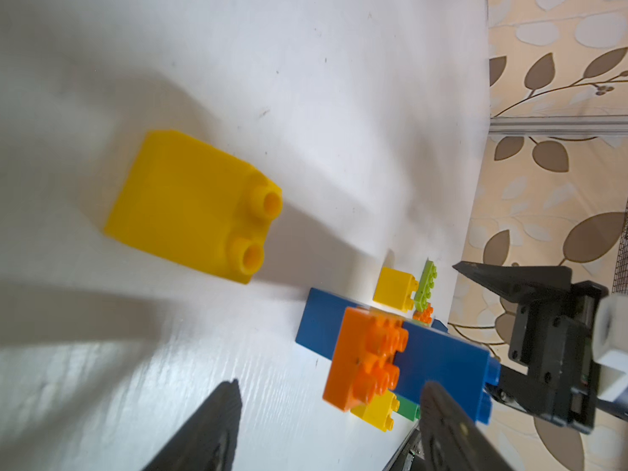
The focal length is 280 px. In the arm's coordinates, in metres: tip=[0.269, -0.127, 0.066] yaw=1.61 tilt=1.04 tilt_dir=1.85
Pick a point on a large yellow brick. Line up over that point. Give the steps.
Large yellow brick: pixel (194, 211)
Where the gripper would land: (225, 343)
Error right in the picture ≈ -0.022 m
Error up in the picture ≈ 0.059 m
Picture right, in the arm's axes = (cos(yaw), sin(yaw)) = (cos(1.61), sin(1.61)) = (-0.039, 0.999)
Picture up, in the arm's axes = (-sin(yaw), cos(yaw)) = (-0.999, -0.039)
Move = error right × picture right + error up × picture up = -0.022 × (-0.039, 0.999) + 0.059 × (-0.999, -0.039) = (-0.058, -0.024) m
New position = tip + move = (0.269, -0.127) + (-0.058, -0.024) = (0.211, -0.151) m
Distance to move = √((-0.058)² + (-0.024)²) = 0.063 m
Lined up to begin with (within 0.02 m)? 0.063 ≥ 0.02, so no
